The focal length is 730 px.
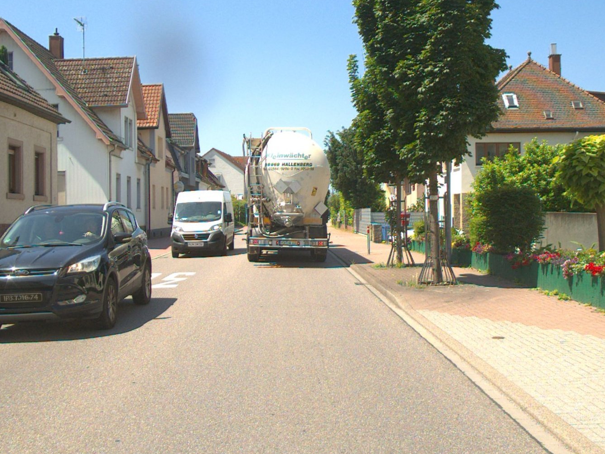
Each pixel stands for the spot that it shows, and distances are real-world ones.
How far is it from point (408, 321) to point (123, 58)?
30.6 m

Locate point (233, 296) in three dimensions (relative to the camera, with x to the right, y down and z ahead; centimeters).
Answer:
(-127, 121, 1347)

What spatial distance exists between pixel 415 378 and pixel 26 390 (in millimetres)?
3537

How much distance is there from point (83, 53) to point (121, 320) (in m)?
29.4

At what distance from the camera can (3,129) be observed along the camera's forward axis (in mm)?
20933

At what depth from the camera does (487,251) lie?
55.5 ft

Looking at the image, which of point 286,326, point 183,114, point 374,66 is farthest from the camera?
point 183,114

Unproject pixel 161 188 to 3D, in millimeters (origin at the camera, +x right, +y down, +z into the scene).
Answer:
(-9032, -2369, 46904)

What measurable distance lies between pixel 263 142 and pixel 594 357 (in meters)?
14.4

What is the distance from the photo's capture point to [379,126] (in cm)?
1894

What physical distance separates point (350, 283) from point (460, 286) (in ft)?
10.1

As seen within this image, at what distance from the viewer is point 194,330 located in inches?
372

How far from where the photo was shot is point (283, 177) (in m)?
20.5

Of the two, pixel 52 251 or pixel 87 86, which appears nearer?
pixel 52 251

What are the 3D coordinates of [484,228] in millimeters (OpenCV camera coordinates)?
(4379, 44, 17636)

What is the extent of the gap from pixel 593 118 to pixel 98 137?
28.1 meters

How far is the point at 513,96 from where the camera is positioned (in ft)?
144

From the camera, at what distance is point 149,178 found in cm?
4201

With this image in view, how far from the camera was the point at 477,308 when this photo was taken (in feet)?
37.3

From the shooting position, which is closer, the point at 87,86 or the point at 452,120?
the point at 452,120

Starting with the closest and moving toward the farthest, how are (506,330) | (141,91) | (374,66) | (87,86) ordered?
(506,330)
(374,66)
(87,86)
(141,91)

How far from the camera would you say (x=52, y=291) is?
9491 millimetres
